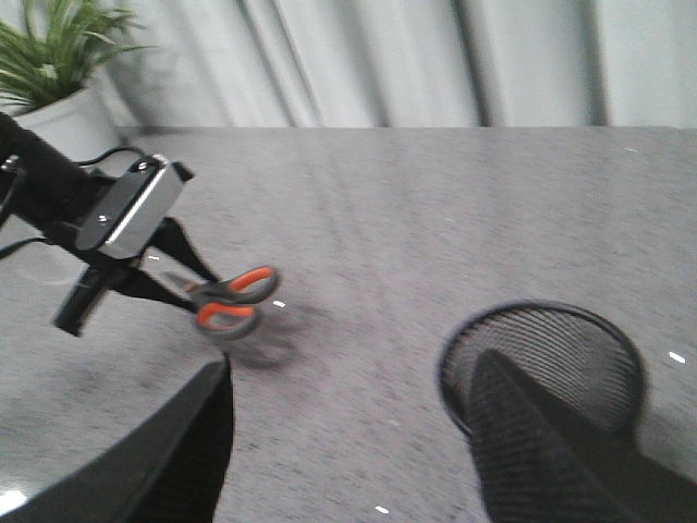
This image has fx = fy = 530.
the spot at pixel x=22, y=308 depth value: 25.9 inches
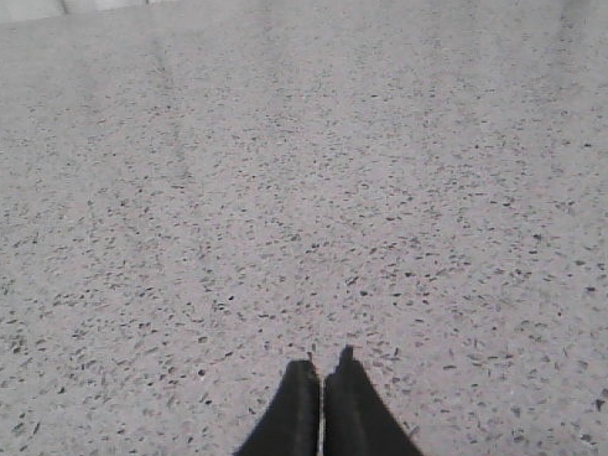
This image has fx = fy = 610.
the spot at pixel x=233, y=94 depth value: 14.0 inches
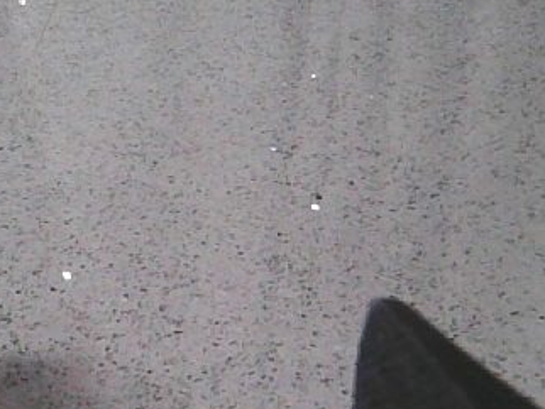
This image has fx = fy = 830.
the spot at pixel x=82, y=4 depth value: 21.9 inches
